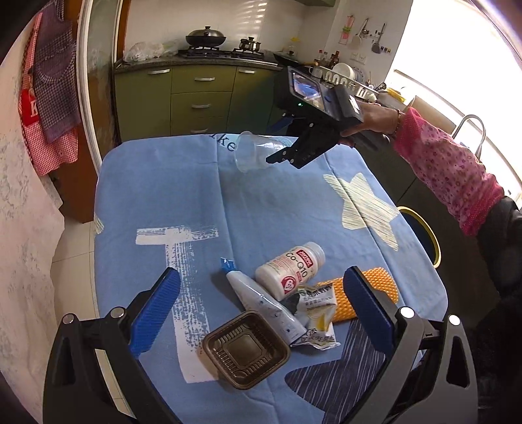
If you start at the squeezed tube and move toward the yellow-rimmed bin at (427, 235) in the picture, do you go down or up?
up
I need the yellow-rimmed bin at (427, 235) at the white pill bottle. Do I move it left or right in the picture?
left
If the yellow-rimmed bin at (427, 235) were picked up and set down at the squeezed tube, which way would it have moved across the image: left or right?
left
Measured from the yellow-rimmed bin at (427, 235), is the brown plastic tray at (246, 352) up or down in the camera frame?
down
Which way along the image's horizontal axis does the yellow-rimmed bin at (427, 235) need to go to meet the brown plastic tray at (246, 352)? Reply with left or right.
left
